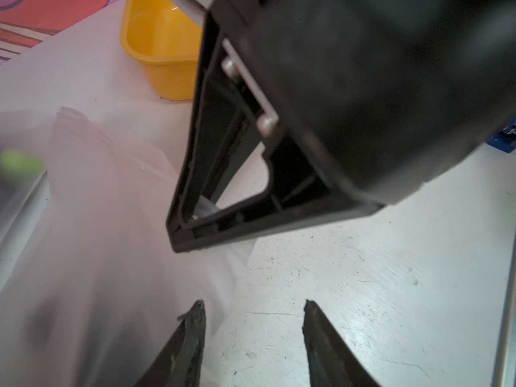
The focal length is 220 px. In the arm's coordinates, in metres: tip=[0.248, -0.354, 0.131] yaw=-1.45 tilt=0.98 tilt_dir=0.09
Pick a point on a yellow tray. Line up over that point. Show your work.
Yellow tray: pixel (160, 35)
Where the gripper would land: (249, 315)
Gap right in the image: about -0.149 m
Gap up in the image: about 0.382 m
Image right, in the arm's axes = (cos(yaw), sin(yaw)) = (cos(-1.45), sin(-1.45)) = (0.121, -0.993)
Image up, in the arm's axes = (-sin(yaw), cos(yaw)) = (0.993, 0.121)
Move = gap right * image right + gap up * image up = -0.149 * (0.121, -0.993) + 0.382 * (0.993, 0.121) = (0.361, 0.194) m
New position = tip + move = (0.248, -0.354) + (0.361, 0.194) = (0.609, -0.160) m
Length of the move = sqrt(0.361^2 + 0.194^2) = 0.410 m
Already lined up (within 0.02 m)? 0.410 >= 0.02, so no
